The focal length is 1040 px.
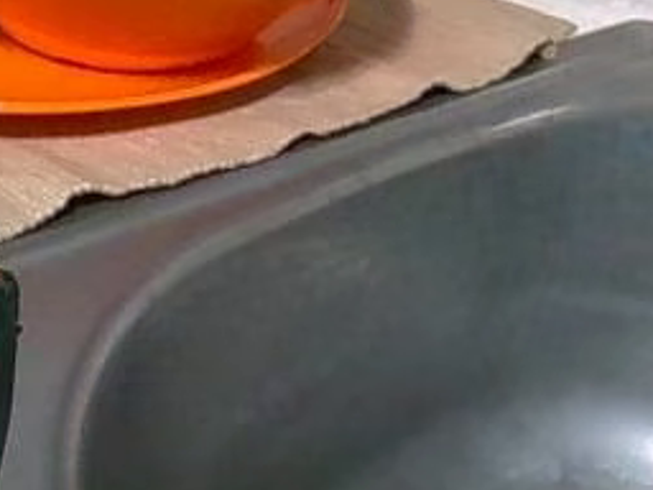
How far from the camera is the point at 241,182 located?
295 millimetres

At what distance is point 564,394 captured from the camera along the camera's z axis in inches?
17.74

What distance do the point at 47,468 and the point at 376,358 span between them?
186 millimetres

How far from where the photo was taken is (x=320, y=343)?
33.7 centimetres

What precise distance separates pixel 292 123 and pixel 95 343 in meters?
0.116

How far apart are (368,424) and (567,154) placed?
0.420 ft

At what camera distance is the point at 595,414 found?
1.488ft

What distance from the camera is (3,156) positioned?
28.0cm

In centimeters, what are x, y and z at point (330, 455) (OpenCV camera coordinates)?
(0.1, 7.6, 37.5)

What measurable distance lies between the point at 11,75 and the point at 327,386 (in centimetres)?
14.7

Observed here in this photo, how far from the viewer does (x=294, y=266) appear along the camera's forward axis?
30.9 centimetres

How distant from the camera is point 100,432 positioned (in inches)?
8.87

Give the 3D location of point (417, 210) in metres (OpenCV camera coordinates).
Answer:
(0.030, -0.012, 0.349)

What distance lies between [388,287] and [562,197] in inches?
3.55

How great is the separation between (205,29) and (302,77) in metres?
0.050

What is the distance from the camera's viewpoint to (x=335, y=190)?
31.2 cm

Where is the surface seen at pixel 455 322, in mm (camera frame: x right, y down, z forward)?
(49, 30, 399)

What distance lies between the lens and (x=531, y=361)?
44.1 centimetres

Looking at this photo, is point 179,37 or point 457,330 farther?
point 457,330
